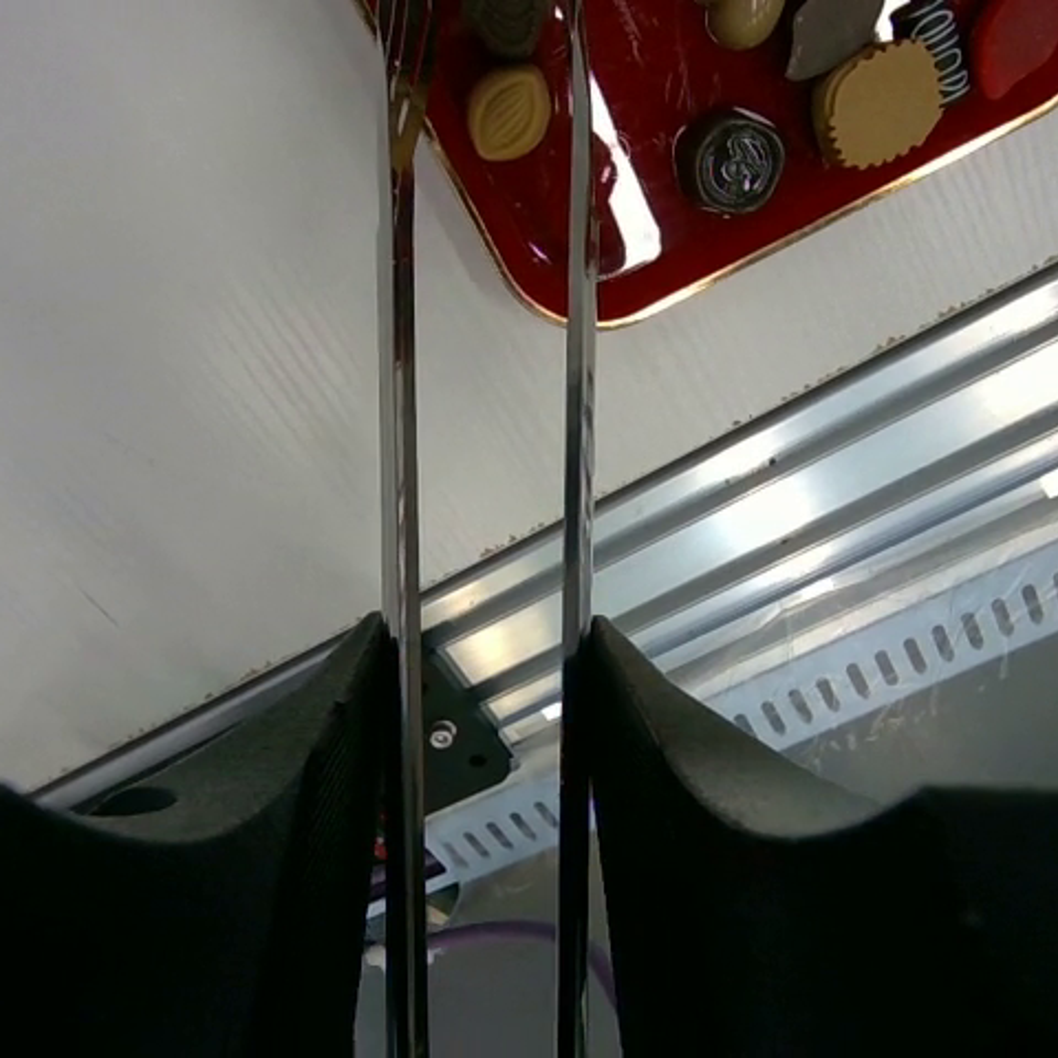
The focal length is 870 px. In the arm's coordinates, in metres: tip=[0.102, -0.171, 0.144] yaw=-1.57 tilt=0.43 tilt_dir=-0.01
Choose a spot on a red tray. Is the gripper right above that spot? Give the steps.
Red tray: pixel (662, 71)
Where the gripper would land: (487, 403)
Gap right in the image ~ 0.047 m
Gap up in the image ~ 0.092 m
Image right, in the arm's axes = (cos(yaw), sin(yaw)) = (cos(-1.57), sin(-1.57)) = (0.001, -1.000)
Image up, in the arm's axes = (-sin(yaw), cos(yaw)) = (1.000, 0.001)
Move = gap right * image right + gap up * image up = 0.047 * (0.001, -1.000) + 0.092 * (1.000, 0.001) = (0.092, -0.047) m
Goal = tip + move = (0.102, -0.171) + (0.092, -0.047) = (0.194, -0.218) m
Length of the move = sqrt(0.092**2 + (-0.047)**2) = 0.103 m
Lined up (within 0.02 m)? 0.103 >= 0.02, so no
